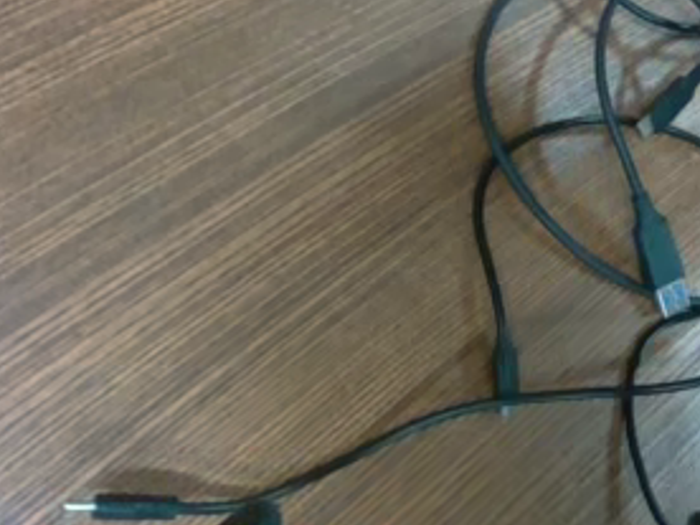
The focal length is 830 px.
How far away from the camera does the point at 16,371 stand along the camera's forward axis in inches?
9.74

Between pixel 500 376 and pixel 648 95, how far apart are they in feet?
0.45

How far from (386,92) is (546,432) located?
0.13 metres

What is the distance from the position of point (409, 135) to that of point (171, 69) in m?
0.08

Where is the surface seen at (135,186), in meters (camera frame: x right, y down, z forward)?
(-0.064, -0.023, 0.265)

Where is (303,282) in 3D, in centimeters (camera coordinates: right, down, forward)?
(-1.4, 0.6, 27.2)

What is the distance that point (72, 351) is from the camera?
25.2 centimetres

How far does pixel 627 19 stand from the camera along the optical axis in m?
0.33

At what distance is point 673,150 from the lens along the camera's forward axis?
321mm

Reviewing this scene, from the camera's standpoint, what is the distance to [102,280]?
0.26m

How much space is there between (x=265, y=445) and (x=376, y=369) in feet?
0.14

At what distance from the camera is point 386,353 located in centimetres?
27.4

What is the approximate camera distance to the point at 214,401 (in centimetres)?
25.8

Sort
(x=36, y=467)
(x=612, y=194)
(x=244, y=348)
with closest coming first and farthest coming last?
(x=36, y=467)
(x=244, y=348)
(x=612, y=194)

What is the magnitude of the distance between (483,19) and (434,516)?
0.18 metres

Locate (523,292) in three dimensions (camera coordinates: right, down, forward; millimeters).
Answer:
(63, 11, 291)

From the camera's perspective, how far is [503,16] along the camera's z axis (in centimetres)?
31.3

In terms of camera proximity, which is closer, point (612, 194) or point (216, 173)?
point (216, 173)

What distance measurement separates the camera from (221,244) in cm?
26.8

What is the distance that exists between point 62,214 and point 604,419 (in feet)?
0.63

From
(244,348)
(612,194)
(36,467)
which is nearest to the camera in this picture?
(36,467)

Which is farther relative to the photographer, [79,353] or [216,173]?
[216,173]

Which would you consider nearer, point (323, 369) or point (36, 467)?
point (36, 467)
